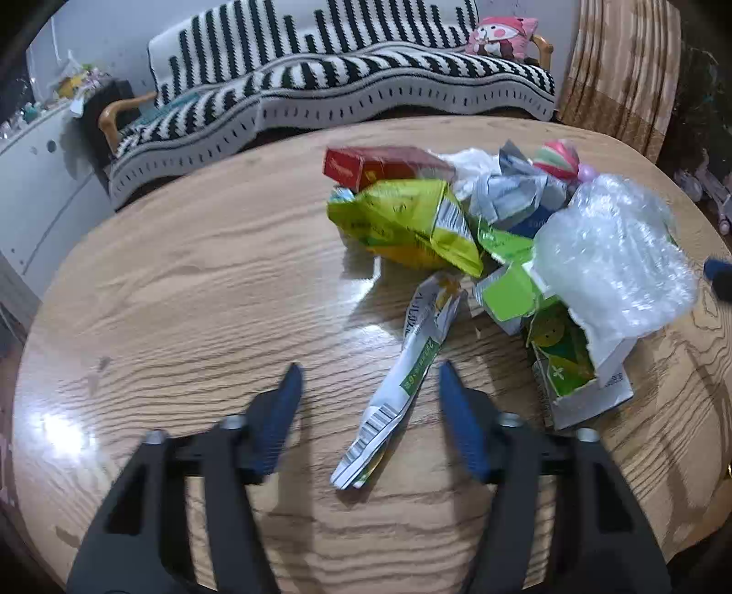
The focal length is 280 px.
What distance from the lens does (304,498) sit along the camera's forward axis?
0.329ft

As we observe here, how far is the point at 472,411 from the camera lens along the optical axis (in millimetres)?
84

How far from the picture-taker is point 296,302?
0.538ft

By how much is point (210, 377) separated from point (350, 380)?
0.082 m

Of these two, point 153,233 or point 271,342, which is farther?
point 153,233

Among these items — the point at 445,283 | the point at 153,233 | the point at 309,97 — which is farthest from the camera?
the point at 309,97

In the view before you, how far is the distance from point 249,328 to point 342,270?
0.222 feet

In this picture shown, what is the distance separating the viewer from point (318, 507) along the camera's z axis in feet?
0.320

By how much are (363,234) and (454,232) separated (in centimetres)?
4.4

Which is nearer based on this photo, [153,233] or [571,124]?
[153,233]

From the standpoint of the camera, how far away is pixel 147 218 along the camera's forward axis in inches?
10.26

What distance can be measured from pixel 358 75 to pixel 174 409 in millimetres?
842

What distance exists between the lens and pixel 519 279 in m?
0.090

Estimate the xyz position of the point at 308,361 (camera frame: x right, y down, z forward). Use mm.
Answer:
(-31, 34, 141)

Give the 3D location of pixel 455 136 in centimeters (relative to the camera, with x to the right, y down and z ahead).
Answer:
(10.6, -19.3, 28.8)

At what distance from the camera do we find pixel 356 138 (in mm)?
296

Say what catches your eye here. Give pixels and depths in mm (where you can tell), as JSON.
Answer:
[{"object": "torn green carton", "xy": [572, 361]}, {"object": "striped sofa", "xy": [343, 82], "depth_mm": 609}, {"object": "red box", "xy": [366, 167], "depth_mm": 162}, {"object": "yellow-green snack bag", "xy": [412, 224], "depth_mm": 126}, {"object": "round wooden table", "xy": [183, 283], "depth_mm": 184}]

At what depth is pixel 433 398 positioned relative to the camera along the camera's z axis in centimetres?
12.4
